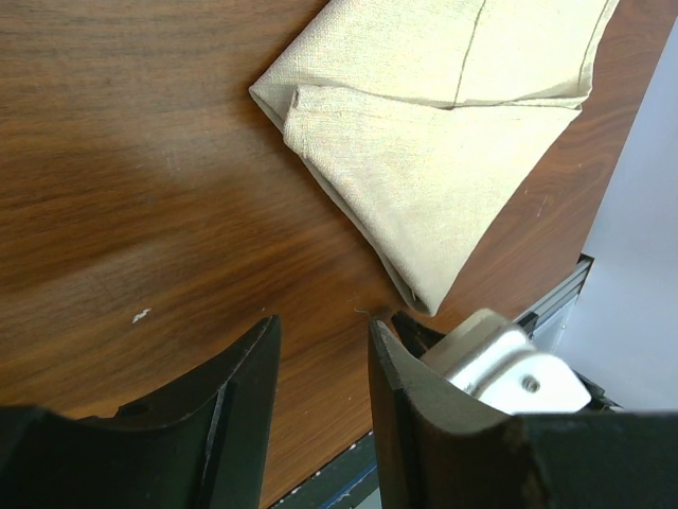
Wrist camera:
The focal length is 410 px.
To reach the cloth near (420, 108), the hand has to go right.
Counting only the direction the gripper points, the cloth is ahead of the jaw tips by 142 millimeters.
